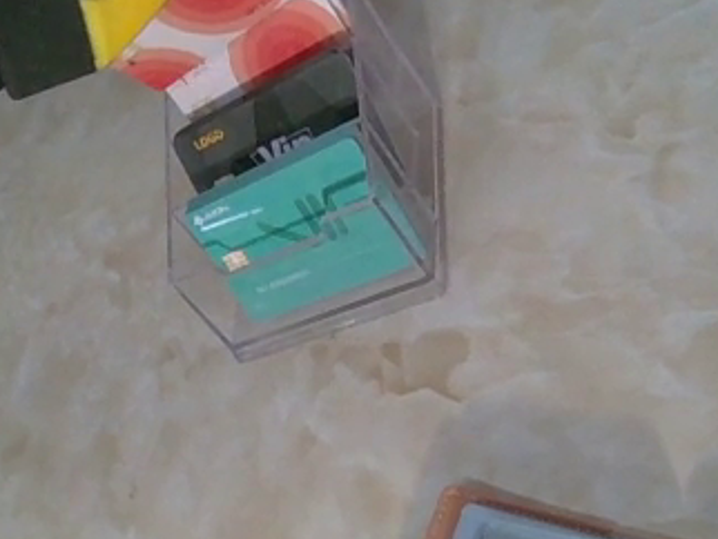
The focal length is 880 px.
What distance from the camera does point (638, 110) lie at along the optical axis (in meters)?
0.316

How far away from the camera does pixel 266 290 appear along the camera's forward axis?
365mm

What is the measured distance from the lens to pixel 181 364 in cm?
40.8

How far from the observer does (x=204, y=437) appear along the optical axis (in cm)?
37.5

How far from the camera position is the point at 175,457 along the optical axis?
380 mm

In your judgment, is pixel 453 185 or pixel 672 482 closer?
pixel 672 482

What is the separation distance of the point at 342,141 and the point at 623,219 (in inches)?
4.01

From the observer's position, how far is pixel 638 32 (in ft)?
1.090

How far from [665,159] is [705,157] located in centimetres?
1.4

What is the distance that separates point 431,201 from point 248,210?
0.235 ft

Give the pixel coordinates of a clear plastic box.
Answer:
(322,324)

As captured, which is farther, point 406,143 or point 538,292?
point 406,143

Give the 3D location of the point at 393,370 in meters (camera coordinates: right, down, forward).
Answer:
(0.013, 0.038, 0.329)

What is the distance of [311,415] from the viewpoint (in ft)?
1.127

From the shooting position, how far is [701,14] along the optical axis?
1.045 ft

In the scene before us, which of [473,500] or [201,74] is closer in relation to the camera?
[473,500]

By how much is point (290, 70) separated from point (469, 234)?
0.094 m

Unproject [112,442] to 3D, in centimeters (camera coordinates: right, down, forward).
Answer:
(-11.7, 8.2, 41.3)
